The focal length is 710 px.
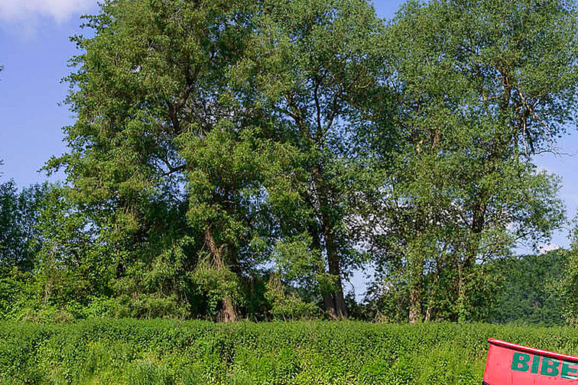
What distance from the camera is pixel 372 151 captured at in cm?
3410

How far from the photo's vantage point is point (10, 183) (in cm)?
4215

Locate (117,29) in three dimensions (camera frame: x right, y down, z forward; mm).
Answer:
(-7402, -6986, 31428)

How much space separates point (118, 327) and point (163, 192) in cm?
945

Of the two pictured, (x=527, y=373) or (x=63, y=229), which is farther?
(x=63, y=229)

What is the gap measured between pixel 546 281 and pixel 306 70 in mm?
14399

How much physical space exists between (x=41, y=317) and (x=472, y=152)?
61.3ft

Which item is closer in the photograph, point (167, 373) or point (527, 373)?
point (527, 373)

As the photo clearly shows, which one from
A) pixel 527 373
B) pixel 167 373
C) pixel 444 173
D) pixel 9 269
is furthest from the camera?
pixel 9 269

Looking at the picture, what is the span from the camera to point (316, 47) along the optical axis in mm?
32553

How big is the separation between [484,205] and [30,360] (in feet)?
62.4

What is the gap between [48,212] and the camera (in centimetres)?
3191

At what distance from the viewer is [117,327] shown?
72.3 ft

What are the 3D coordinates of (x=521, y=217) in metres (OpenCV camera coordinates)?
(9.87, 1.08, 30.12)

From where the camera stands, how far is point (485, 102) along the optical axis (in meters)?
32.9

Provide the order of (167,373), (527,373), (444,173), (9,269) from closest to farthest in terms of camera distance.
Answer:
(527,373) < (167,373) < (444,173) < (9,269)

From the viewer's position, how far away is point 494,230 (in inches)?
1164

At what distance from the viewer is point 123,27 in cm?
3031

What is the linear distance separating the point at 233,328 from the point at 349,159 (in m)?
13.9

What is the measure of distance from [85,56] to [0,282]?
448 inches

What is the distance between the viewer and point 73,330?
22.3m

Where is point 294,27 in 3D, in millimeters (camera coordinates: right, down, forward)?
(273, -7619, 33891)

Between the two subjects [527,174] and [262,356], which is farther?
[527,174]
